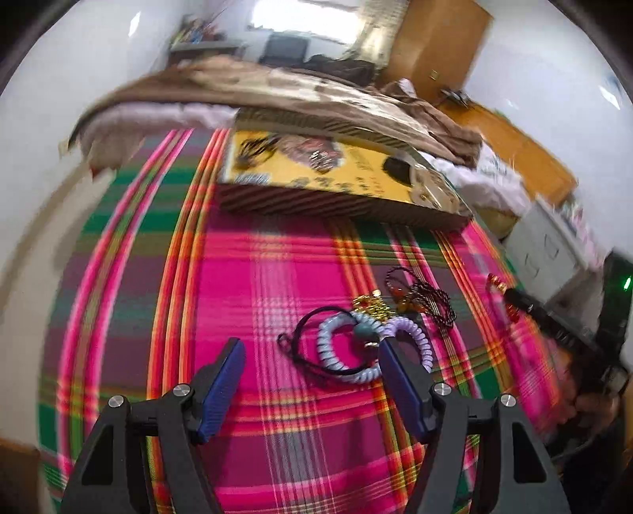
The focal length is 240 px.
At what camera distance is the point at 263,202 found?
0.209 metres

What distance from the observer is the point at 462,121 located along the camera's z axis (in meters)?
1.435

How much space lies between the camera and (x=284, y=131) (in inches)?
13.86

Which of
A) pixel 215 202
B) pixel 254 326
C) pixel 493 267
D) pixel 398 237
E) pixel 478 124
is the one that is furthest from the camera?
pixel 478 124

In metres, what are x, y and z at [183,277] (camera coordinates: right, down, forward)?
(-0.095, 0.001, 0.160)

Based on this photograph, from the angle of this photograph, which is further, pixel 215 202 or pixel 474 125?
pixel 474 125

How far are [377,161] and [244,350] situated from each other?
0.371 metres

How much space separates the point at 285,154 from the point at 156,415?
321 mm

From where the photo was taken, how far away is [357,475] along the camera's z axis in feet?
0.356

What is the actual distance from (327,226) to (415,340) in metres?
0.133

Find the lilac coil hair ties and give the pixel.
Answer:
(340,348)

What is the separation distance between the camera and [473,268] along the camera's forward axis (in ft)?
0.873

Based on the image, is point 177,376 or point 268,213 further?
point 268,213

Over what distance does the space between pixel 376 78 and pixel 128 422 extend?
304.9cm

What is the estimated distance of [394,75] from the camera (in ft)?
5.521

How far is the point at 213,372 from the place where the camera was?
0.282ft

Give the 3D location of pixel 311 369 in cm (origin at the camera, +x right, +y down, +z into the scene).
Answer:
(-0.1, 5.9, 14.6)

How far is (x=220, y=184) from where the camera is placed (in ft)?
0.606
